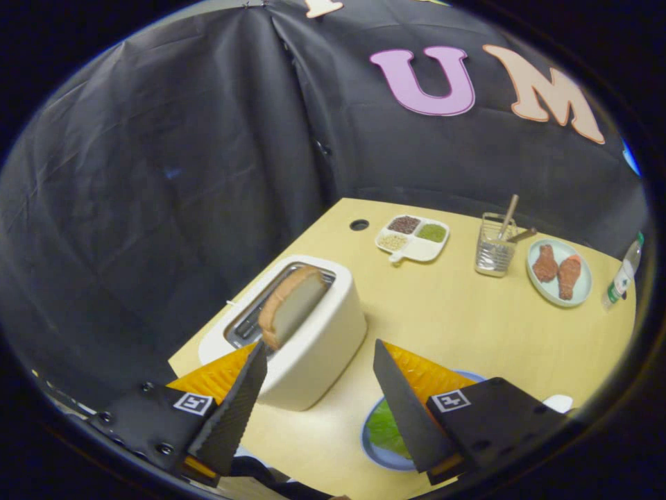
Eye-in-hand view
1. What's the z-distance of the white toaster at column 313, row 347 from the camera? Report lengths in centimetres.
20.7 cm.
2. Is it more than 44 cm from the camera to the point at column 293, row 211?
Yes.
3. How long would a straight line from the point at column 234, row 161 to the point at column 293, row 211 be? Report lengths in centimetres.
31.3 cm.
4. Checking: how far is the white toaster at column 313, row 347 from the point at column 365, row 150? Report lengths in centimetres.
75.4 cm.
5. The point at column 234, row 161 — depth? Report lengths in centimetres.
61.8 cm.
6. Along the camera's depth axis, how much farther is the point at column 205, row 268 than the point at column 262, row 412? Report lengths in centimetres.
37.9 cm.
